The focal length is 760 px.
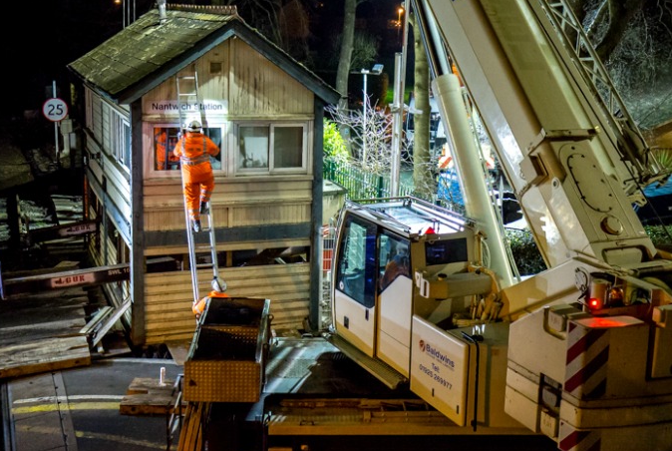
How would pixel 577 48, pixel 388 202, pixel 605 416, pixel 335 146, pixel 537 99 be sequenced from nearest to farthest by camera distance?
pixel 605 416
pixel 537 99
pixel 577 48
pixel 388 202
pixel 335 146

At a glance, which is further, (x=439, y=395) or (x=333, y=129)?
(x=333, y=129)

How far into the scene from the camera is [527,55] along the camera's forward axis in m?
6.82

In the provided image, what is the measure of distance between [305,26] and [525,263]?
19860mm

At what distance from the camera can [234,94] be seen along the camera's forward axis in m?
13.6

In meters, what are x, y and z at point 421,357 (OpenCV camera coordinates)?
(0.79, 1.23, 7.04)

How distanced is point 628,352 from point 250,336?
13.9ft

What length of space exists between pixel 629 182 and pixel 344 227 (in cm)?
299

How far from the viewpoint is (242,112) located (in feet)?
44.9

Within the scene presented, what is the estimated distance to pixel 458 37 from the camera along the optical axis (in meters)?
7.34

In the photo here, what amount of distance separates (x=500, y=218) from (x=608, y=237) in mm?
2168

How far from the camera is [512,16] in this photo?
701 centimetres

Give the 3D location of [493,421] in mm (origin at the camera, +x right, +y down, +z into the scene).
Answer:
(1387, 1731, 6683)

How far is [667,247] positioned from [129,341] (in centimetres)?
978

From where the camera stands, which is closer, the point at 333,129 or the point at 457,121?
the point at 457,121

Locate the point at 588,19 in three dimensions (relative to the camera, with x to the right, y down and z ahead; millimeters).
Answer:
(7278, -5928, 21827)

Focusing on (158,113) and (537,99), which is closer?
(537,99)

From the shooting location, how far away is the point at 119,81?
43.0 ft

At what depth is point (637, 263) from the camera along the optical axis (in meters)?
6.14

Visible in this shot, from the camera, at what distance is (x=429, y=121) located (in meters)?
19.7

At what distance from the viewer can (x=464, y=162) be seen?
329 inches

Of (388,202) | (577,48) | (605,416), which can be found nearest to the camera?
(605,416)

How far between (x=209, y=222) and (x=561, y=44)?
7344 mm
